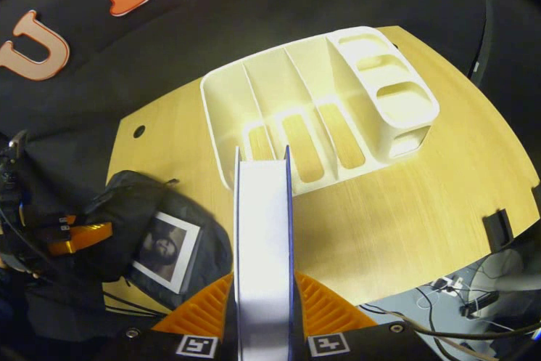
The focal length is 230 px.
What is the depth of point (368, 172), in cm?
38.9
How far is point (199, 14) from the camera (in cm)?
41.9
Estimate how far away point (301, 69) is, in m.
0.393
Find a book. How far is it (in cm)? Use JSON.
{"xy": [264, 232], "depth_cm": 14.5}
